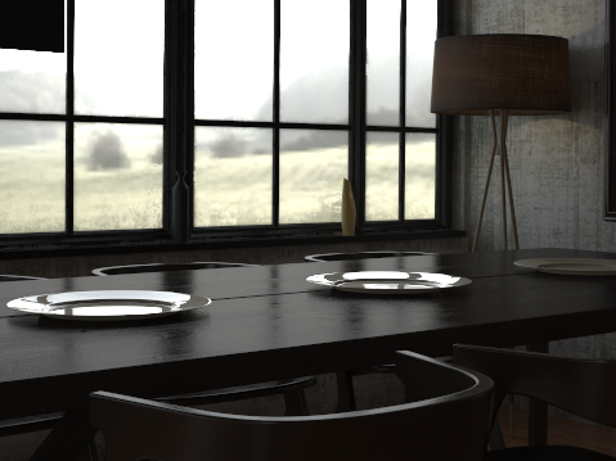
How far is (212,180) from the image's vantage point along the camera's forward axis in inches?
229

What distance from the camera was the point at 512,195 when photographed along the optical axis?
6.12 metres

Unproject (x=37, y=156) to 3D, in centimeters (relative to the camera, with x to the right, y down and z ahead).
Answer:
(-123, -34, 522)

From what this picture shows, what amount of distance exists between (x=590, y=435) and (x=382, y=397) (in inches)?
47.0

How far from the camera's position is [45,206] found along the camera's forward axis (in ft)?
17.3

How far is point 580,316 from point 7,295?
164 centimetres

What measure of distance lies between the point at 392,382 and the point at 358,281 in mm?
2830

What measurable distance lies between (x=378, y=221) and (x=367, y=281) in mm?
2743

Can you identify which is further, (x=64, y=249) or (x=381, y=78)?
(x=381, y=78)

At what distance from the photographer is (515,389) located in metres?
2.50

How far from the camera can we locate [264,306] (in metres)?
3.16

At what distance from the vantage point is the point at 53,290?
3.51m

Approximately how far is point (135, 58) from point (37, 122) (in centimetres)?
60

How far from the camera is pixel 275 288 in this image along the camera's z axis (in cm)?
361

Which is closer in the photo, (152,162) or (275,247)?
(152,162)

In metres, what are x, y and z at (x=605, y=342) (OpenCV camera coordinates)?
(1.58, 0.60, 6.07)

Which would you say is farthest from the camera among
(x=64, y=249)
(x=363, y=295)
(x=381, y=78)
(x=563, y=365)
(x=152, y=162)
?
(x=381, y=78)

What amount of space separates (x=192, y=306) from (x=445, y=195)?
397 centimetres

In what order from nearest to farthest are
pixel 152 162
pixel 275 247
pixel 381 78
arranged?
pixel 152 162 → pixel 275 247 → pixel 381 78

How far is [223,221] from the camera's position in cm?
586

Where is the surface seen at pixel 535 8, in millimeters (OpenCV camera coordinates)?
(1287, -1257, 6355)

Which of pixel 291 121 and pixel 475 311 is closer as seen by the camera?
pixel 475 311

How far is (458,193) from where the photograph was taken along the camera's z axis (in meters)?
6.83
